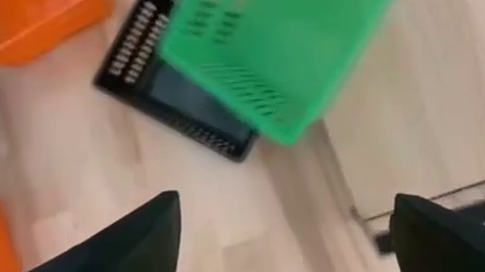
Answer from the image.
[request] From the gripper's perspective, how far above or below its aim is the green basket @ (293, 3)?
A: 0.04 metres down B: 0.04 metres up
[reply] B
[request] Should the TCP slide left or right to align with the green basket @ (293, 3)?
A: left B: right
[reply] B
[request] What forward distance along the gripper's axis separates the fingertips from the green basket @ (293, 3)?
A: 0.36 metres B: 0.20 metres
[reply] B
